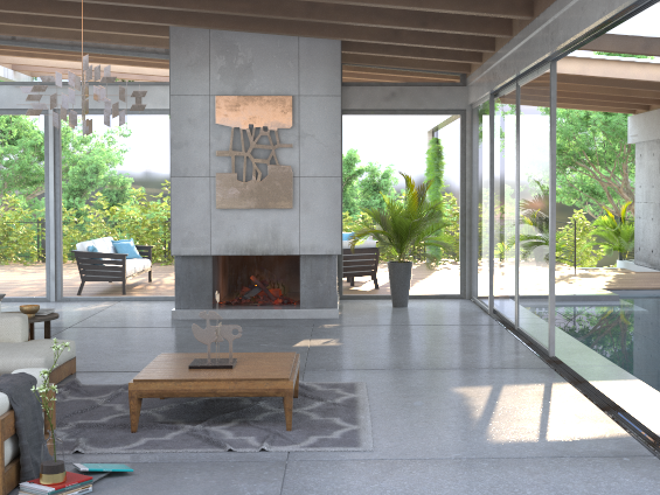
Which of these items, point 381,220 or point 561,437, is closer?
point 561,437

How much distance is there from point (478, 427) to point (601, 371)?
2411 mm

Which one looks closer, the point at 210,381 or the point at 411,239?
the point at 210,381

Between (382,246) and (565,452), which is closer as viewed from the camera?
(565,452)

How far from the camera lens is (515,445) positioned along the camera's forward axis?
20.6 ft

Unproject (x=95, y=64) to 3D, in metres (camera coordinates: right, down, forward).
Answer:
(-3.26, -2.54, 14.54)

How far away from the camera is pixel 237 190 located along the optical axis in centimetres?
1243

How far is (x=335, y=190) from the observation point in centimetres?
1246

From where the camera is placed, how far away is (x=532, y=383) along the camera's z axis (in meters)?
8.26

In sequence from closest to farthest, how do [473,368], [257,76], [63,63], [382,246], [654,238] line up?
1. [473,368]
2. [257,76]
3. [382,246]
4. [63,63]
5. [654,238]

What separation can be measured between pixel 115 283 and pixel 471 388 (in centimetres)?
781

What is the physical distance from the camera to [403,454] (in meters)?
6.11

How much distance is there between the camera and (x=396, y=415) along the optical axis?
7177 millimetres

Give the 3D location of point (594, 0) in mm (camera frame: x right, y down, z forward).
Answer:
(1870, -1750, 7228)

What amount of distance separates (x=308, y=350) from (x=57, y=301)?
582cm

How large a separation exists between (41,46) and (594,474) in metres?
11.1

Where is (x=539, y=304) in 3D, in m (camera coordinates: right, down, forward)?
(2.05, 0.55, 10.05)

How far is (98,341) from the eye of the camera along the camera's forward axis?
35.5ft

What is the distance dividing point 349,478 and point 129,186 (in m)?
9.69

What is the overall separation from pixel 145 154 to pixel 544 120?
6.72 m

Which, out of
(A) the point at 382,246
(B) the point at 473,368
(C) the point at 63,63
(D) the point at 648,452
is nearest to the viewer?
(D) the point at 648,452

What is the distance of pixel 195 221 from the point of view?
492 inches

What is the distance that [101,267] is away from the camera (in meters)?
14.7
